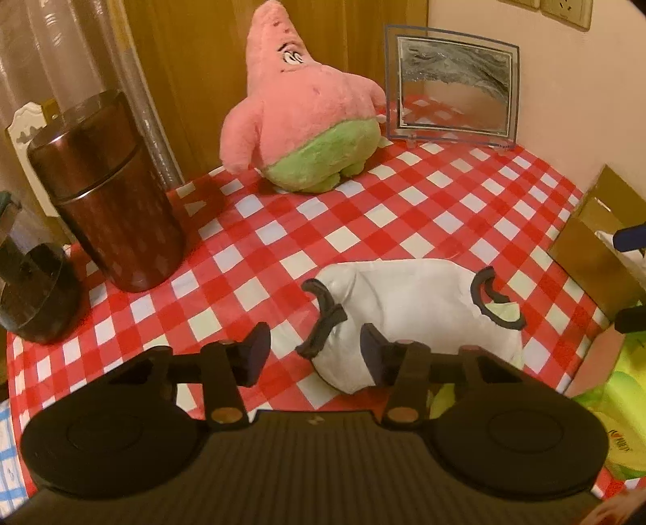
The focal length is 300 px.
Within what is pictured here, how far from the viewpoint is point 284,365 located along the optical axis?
23.7 cm

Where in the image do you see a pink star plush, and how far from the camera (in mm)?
(307, 121), 280 mm

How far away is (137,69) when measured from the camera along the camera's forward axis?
26.1cm

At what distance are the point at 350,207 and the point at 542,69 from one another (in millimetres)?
395

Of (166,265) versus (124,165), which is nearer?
(124,165)

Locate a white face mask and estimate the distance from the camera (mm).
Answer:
(416, 307), 235 mm

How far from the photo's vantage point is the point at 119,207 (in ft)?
0.739

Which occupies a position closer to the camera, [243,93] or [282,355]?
[282,355]

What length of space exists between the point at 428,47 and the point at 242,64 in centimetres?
25.7

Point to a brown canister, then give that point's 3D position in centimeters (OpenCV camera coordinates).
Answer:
[105, 218], at (-18.8, -3.4, 22.0)

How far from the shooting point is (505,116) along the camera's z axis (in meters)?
0.364

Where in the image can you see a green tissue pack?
(618, 420)

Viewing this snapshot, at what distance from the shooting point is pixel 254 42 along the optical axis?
0.951ft

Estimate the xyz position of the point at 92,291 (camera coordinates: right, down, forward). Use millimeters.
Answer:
(-272, 43, 291)

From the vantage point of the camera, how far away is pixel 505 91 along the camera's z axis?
34.0cm

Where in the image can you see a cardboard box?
(594, 250)

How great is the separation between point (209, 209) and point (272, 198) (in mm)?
81

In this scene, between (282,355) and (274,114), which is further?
(274,114)

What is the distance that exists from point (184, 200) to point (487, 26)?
1.845ft

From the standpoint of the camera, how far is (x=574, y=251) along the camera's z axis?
23.5 cm

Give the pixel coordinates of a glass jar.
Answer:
[28, 291]

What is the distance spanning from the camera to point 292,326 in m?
0.258

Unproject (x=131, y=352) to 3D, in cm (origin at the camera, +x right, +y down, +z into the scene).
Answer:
(-18.2, 9.5, 24.5)
